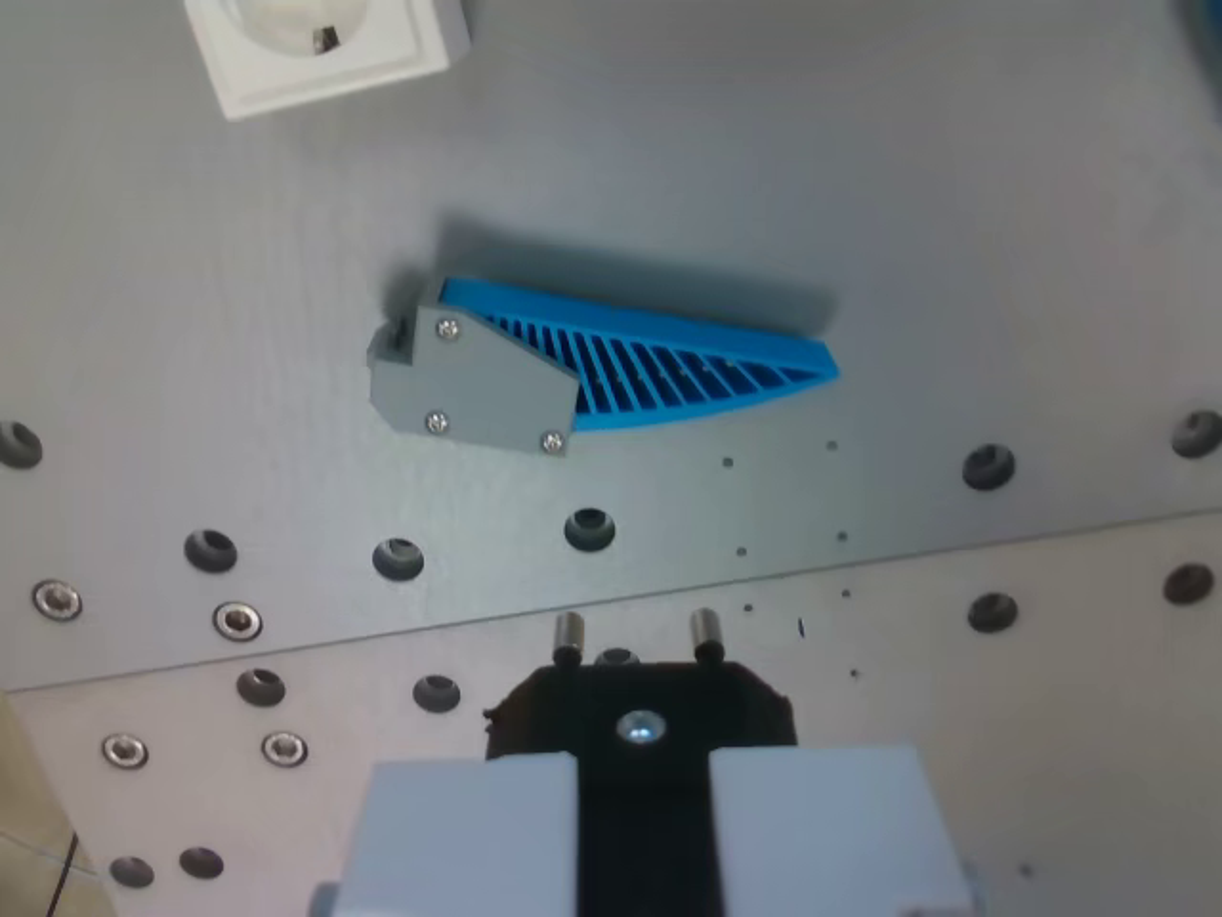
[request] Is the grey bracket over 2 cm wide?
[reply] Yes
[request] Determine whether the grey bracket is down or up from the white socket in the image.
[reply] down
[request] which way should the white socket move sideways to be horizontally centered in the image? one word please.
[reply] right
